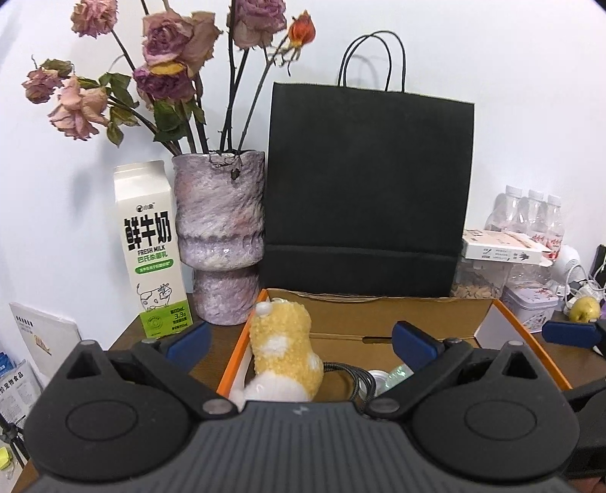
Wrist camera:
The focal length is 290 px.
Q1. Taking depth into account, what's the distance between pixel (479,267) and pixel (69,276)? Answer in centimeters.
A1. about 83.6cm

Q2. Which is closest to the camera between pixel (69,276) and pixel (479,267)?
A2. pixel (479,267)

Q3. Find the distance between pixel (94,94) and the camera. Answer in centimeters.
A3. about 20.4cm

Q4. Which is more close to camera, pixel (435,149) or pixel (145,69)?
A4. pixel (145,69)

Q5. Depth check: which is nearer the camera, pixel (235,31) or pixel (247,468)?
A5. pixel (247,468)

Q6. Next, the distance between pixel (247,468) and pixel (435,149). Answer in centimeters.
A6. about 34.5cm

